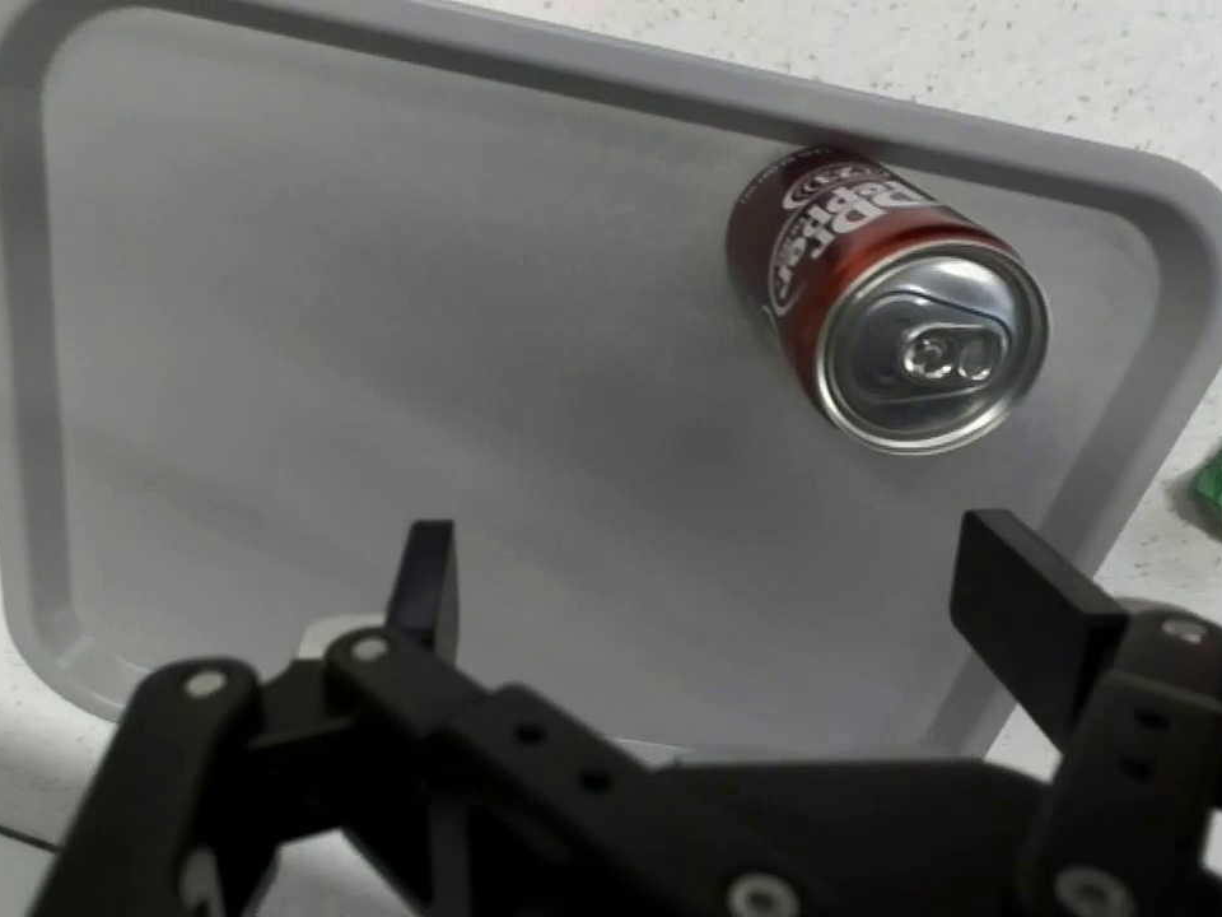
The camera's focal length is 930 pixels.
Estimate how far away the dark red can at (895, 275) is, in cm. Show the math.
Real size ≈ 5.4 cm
Opposite edges: (811, 401), (942, 205)
Size in the image = √((942 − 811)² + (401 − 205)²) = 236 px
Distance from the camera = focal length × real size ÷ size in the image = 930 × 5.4 ÷ 236 = 21.3 cm
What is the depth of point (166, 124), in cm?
29.2
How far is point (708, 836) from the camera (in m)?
0.075
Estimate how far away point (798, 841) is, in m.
0.085
